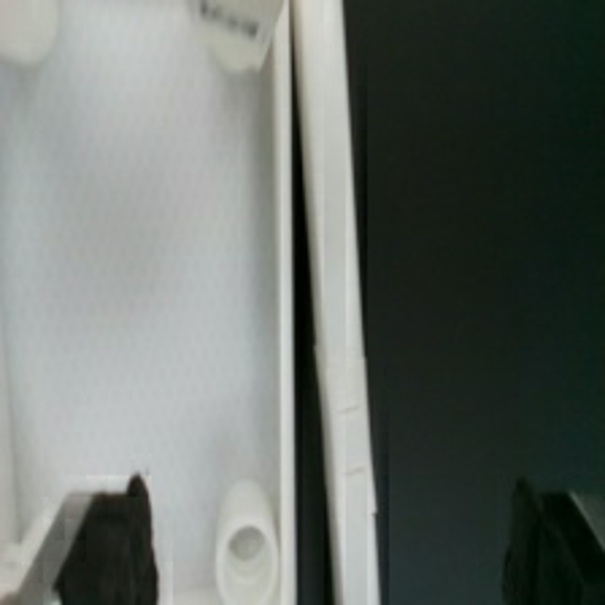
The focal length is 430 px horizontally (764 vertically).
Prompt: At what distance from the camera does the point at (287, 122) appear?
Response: Depth: 8.3 inches.

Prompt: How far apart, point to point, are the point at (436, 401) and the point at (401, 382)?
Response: roughly 1.0 inches

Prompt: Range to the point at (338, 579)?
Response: It's about 9.6 inches away.

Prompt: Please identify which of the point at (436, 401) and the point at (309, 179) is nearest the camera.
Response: That would be the point at (309, 179).

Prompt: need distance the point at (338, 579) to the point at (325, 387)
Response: About 2.5 inches.

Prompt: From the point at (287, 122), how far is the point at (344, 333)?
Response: About 2.7 inches apart.

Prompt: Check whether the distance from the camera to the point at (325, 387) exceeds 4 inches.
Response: yep

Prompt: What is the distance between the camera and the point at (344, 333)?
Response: 8.8 inches from the camera.

